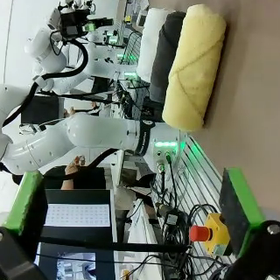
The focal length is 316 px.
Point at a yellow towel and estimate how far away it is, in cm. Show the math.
Pixel: (195, 65)
Edges: (179, 129), (209, 9)
Size in the image = sqrt((209 - 179)^2 + (129 - 9)^2) = 124 px
True size: about 22.4 cm
Depth = focal length * true size / size in the image = 316 * 22.4 / 124 = 57.1 cm
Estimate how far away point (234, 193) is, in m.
0.112
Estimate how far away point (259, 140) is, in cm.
40.2
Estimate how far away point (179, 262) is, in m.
0.903
